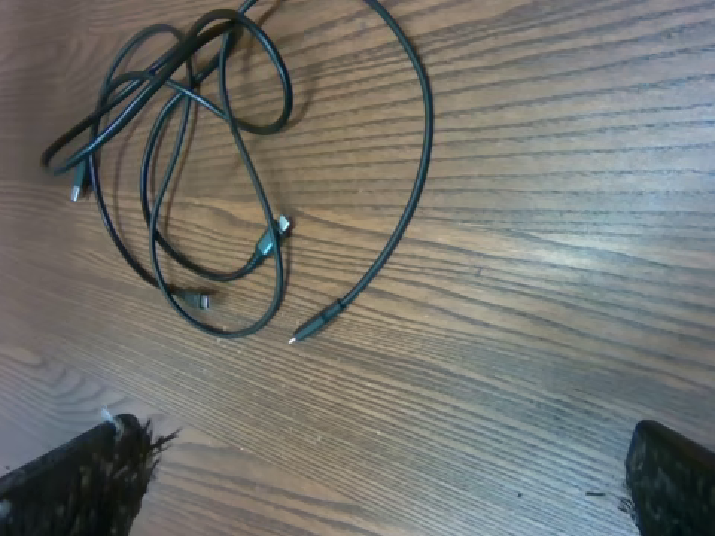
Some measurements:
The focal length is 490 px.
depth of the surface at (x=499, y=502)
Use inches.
9
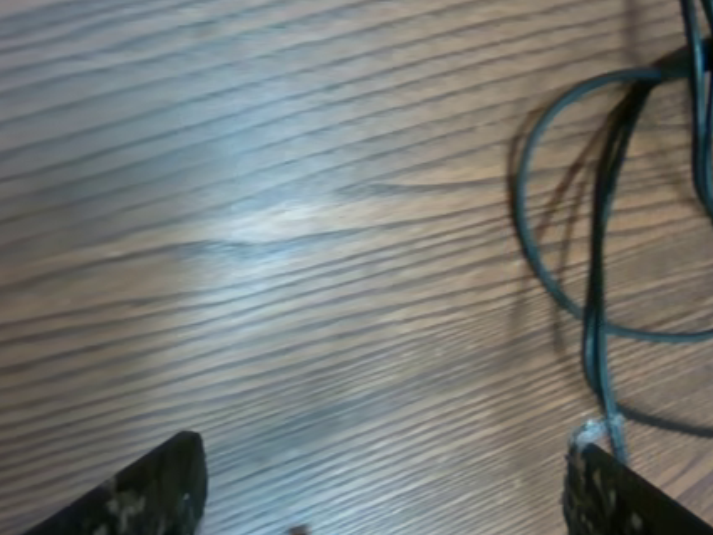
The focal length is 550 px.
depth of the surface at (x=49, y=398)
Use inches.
7
